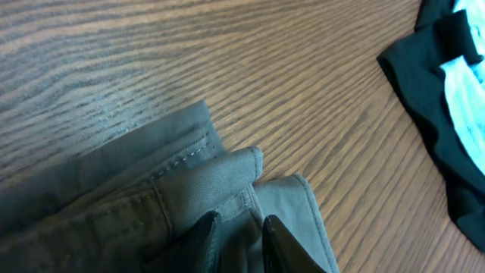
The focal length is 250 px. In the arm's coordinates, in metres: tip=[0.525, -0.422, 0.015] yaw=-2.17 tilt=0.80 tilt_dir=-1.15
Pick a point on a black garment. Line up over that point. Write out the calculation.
Black garment: at (432, 91)
Where the gripper would land: (227, 220)
Error right in the image ≈ 0.185 m
Error up in the image ≈ 0.095 m
Image right, in the arm's axes = (cos(yaw), sin(yaw)) = (cos(-2.17), sin(-2.17)) = (-0.564, -0.826)
Image up, in the arm's axes = (-sin(yaw), cos(yaw)) = (0.826, -0.564)
Move = error right * image right + error up * image up = 0.185 * (-0.564, -0.826) + 0.095 * (0.826, -0.564) = (-0.026, -0.206) m
New position = tip + move = (0.525, -0.422) + (-0.026, -0.206) = (0.499, -0.628) m
Distance to move = sqrt((-0.026)^2 + (-0.206)^2) = 0.208 m
Already lined up (within 0.02 m)? 0.208 >= 0.02, so no
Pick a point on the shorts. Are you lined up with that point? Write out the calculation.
Shorts: at (114, 205)
Where the gripper would land: (227, 220)
Error right in the image ≈ -0.045 m
Error up in the image ≈ 0.007 m
Image right, in the arm's axes = (cos(yaw), sin(yaw)) = (cos(-2.17), sin(-2.17)) = (-0.564, -0.826)
Image up, in the arm's axes = (-sin(yaw), cos(yaw)) = (0.826, -0.564)
Move = error right * image right + error up * image up = -0.045 * (-0.564, -0.826) + 0.007 * (0.826, -0.564) = (0.031, 0.033) m
New position = tip + move = (0.525, -0.422) + (0.031, 0.033) = (0.556, -0.389) m
Distance to move = sqrt(0.031^2 + 0.033^2) = 0.045 m
Lined up (within 0.02 m)? 0.045 >= 0.02, so no
